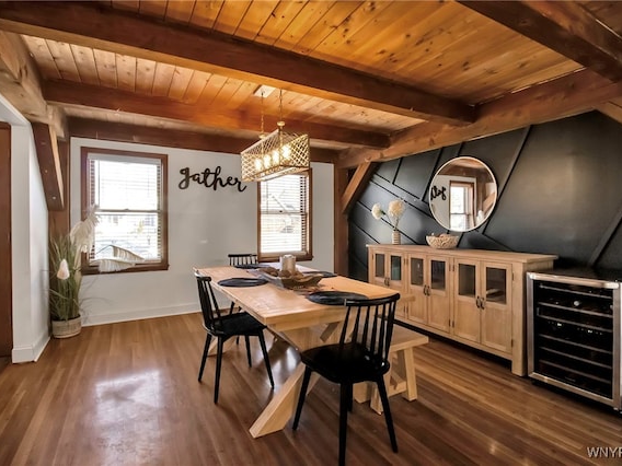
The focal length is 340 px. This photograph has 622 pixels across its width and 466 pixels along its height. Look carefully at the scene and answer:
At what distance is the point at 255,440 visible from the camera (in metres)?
2.04

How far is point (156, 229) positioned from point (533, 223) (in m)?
4.40

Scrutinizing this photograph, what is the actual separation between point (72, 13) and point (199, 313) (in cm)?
374

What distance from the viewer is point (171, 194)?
4.54 meters

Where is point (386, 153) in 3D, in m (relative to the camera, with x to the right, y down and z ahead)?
(1.03, -1.09, 4.69)

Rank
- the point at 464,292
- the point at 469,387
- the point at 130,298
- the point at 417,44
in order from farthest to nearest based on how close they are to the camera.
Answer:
1. the point at 130,298
2. the point at 464,292
3. the point at 469,387
4. the point at 417,44

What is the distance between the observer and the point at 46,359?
3098mm

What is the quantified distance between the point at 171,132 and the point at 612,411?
200 inches

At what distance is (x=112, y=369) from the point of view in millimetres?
2944

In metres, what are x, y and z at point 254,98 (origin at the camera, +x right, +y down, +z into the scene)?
(-0.56, -1.32, 3.32)

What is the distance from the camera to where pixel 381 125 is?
4260mm

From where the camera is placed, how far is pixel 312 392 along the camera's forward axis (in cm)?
262

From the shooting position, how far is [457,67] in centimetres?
261

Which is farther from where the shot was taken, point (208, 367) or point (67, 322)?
point (67, 322)

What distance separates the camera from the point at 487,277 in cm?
320

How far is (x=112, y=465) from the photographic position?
180 centimetres

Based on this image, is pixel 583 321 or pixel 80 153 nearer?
pixel 583 321

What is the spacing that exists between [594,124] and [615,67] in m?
0.81

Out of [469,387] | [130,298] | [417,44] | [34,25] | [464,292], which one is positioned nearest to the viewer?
[34,25]

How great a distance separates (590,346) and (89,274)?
5051 millimetres

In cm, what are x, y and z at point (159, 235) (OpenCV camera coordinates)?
(-206, 4, 453)

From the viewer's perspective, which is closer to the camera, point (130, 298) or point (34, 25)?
point (34, 25)

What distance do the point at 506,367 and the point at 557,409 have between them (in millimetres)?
682
